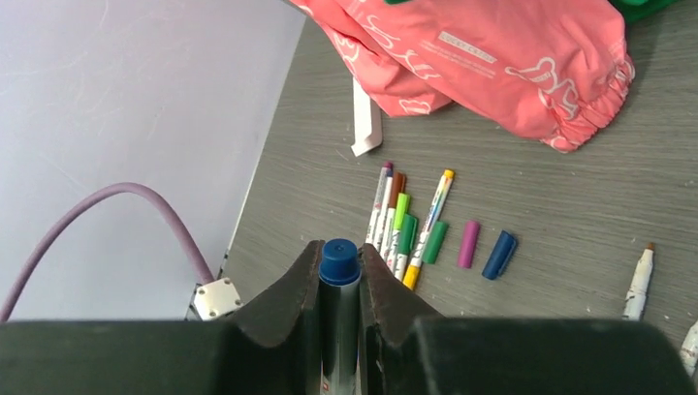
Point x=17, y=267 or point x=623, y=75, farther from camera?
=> Point x=17, y=267.
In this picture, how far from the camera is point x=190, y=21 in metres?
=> 0.731 m.
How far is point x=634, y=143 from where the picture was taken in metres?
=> 0.292 m.
